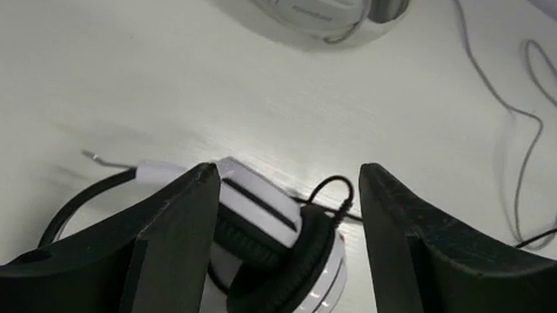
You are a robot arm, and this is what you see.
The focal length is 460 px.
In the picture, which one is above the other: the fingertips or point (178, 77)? Point (178, 77)
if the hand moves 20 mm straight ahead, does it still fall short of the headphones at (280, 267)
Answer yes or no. Yes
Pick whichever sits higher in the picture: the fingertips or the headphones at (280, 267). The fingertips
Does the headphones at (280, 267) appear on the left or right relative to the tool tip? Left
